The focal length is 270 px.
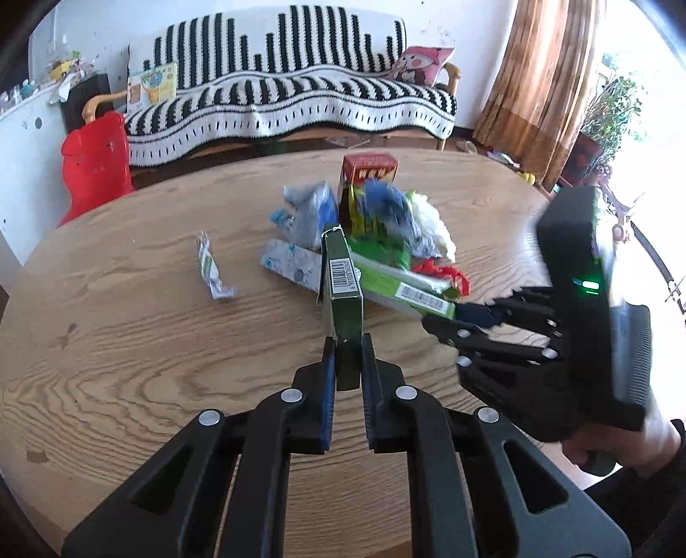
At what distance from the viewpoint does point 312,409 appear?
0.244ft

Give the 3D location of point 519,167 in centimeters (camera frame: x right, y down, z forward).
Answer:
(142.7, -89.6, 165.0)

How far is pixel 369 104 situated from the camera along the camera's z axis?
857 millimetres

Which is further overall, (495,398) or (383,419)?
(495,398)

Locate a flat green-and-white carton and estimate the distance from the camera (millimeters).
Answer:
(342, 285), 116 millimeters

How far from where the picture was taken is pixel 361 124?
35.52 inches

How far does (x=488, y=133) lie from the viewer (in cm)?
174.0

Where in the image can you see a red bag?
(96,162)

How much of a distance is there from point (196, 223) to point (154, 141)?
29.23 inches

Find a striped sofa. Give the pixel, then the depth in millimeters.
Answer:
[292,98], 779 millimeters

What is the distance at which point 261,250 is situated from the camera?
11.10 inches

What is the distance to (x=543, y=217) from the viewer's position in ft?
0.238

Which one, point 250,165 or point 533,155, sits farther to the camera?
point 533,155

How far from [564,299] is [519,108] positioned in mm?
2340

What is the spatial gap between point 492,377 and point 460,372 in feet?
0.065

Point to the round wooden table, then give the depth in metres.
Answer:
[128,343], 0.194 metres

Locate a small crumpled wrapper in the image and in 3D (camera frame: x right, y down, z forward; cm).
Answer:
[212,270], at (-12.9, -0.8, 24.0)

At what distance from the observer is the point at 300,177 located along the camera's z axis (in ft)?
1.258

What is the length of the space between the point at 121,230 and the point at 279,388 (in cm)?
34.4

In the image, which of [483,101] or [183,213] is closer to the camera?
[183,213]

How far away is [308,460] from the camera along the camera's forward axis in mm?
158

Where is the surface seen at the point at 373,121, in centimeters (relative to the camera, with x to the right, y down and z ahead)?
(12.2, -62.1, 91.1)
